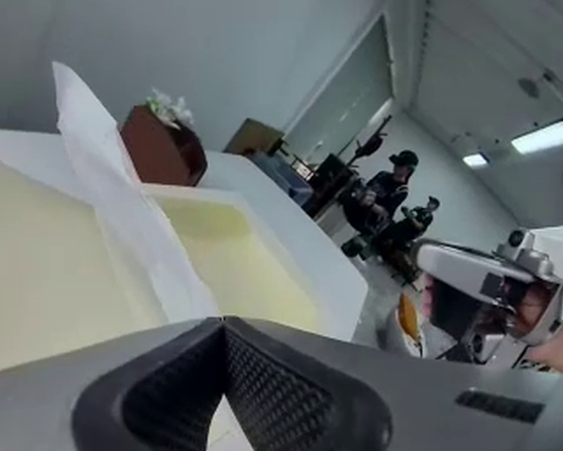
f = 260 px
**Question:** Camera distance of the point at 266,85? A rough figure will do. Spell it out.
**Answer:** One hundred fifty-one centimetres.

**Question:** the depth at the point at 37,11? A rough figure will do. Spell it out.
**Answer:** Thirty-nine centimetres.

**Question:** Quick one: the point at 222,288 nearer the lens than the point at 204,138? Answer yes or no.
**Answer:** Yes.

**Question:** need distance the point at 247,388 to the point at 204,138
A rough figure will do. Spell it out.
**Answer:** One hundred fifty-six centimetres.

